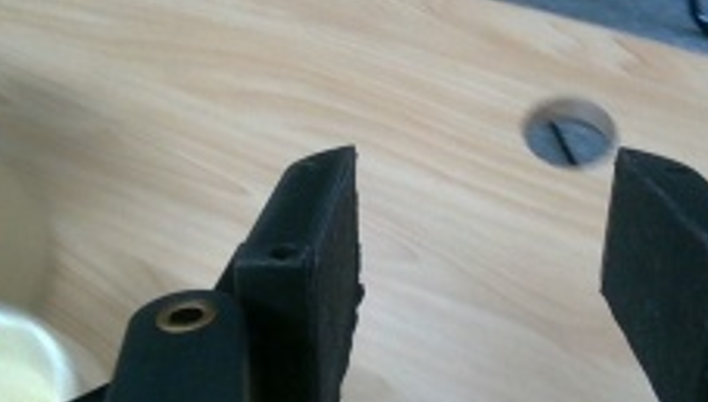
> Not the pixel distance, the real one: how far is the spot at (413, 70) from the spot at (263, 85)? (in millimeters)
I get 90 mm.
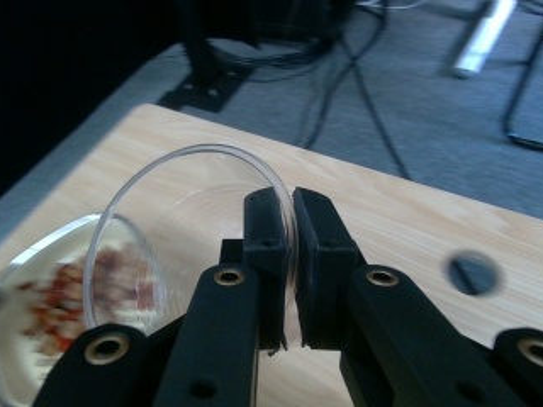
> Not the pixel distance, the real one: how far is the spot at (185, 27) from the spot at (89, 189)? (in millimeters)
I get 1093 mm.
